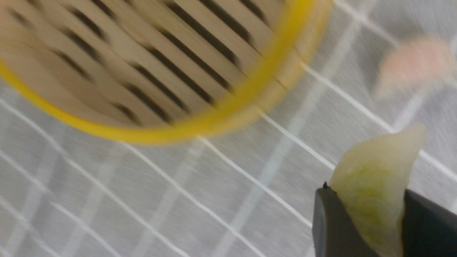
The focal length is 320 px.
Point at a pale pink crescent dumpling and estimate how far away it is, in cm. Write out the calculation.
Position in the image: (418, 63)
Endpoints: (403, 42), (417, 86)
Apparent span = √((417 - 403)² + (86 - 42)²) = 46 px
Real span ≈ 2.5 cm
Depth = focal length · real span / apparent span = 320 · 2.5 / 46 = 17.4 cm
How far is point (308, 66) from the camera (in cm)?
18.6
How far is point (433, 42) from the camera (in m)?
0.169
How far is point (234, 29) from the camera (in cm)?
17.0
